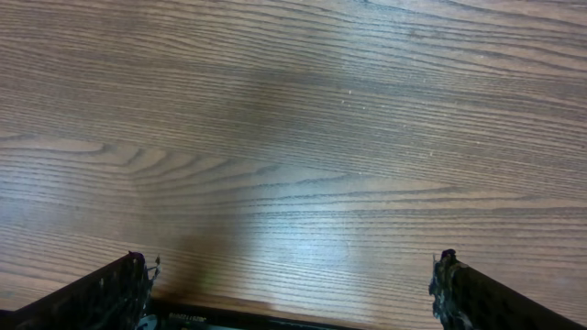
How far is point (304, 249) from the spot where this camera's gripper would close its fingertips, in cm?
24.8

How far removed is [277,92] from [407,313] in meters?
0.300

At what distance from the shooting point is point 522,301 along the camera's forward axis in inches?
2.58

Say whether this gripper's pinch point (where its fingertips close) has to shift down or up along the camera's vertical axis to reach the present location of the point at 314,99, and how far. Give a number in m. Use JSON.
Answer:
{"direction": "up", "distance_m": 0.095}

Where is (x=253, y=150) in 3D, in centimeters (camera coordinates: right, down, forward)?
(-4.1, -1.5, 29.8)

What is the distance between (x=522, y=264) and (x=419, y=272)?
4.21 inches

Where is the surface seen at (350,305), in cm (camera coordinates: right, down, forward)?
(6.8, 17.0, 35.9)

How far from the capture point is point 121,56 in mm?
276

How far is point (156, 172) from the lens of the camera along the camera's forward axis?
316 mm

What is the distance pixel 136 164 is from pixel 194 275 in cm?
15.1

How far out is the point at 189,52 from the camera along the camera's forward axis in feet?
0.885

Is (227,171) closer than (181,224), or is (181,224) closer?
(227,171)

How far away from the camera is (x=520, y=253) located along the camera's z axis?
0.313 meters

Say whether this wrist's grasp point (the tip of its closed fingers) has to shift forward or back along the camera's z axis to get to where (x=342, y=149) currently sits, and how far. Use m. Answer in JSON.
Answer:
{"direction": "forward", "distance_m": 0.195}

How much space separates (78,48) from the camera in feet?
0.908

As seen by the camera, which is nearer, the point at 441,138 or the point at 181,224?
the point at 441,138

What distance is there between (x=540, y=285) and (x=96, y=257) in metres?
0.519

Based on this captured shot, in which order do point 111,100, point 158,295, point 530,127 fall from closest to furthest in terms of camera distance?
point 530,127 < point 111,100 < point 158,295

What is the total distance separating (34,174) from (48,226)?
69mm

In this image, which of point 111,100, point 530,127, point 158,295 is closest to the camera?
point 530,127

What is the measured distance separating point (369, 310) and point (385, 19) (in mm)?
318

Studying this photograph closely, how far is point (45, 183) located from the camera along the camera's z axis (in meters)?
0.334

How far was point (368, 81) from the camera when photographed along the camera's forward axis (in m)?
0.265

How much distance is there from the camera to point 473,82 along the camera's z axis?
0.846ft

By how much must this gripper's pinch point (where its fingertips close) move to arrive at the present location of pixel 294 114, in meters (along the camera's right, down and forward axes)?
(0.001, -0.082, 0.186)

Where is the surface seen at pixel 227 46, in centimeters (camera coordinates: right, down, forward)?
(-5.9, -10.6, 26.5)

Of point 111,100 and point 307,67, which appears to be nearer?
point 307,67
